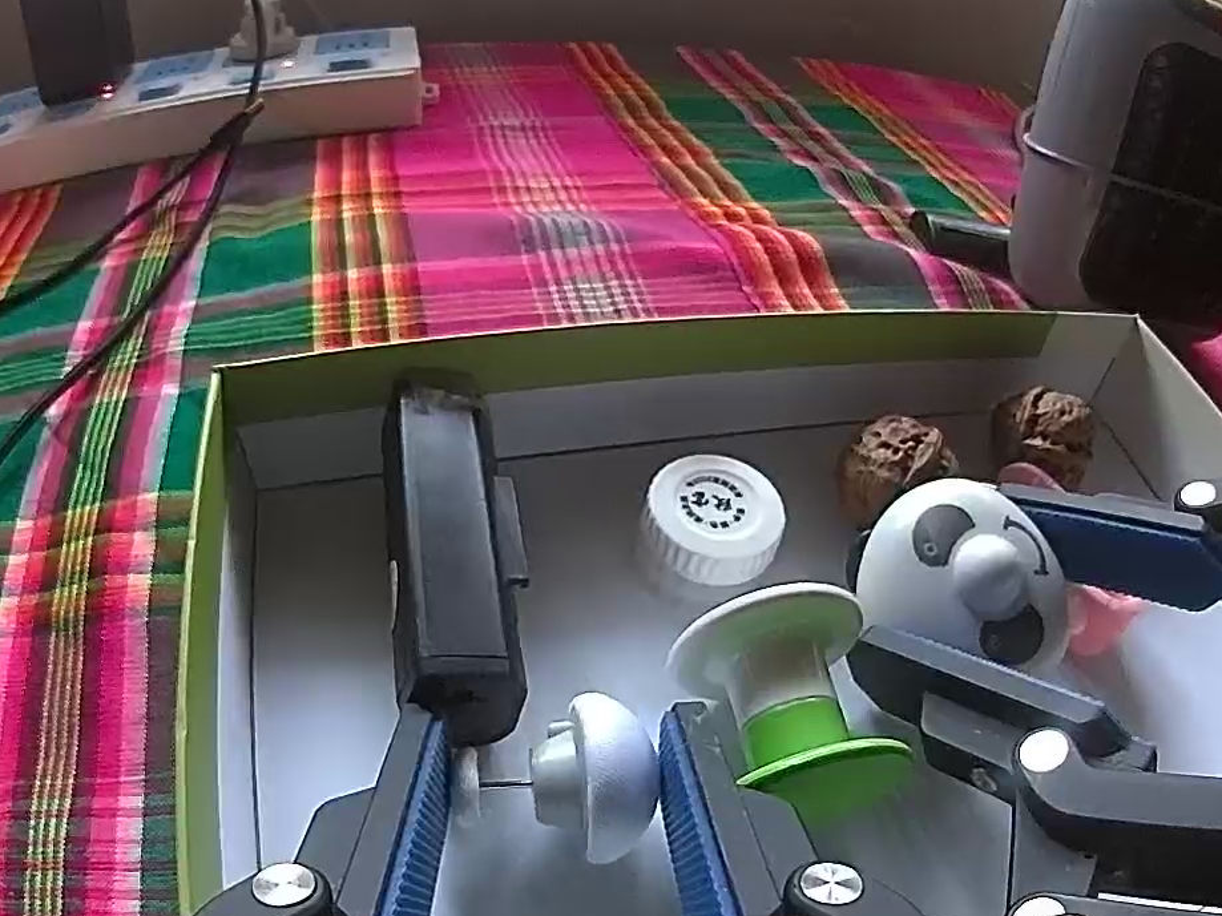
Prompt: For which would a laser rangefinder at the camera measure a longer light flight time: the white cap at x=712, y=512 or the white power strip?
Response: The white power strip.

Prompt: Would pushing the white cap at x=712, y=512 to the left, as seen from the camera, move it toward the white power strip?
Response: Yes.

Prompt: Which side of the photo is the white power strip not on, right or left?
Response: Right.

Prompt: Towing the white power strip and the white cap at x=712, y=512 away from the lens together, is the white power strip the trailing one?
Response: No.

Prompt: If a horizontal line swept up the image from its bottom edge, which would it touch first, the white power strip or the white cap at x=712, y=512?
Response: The white cap.

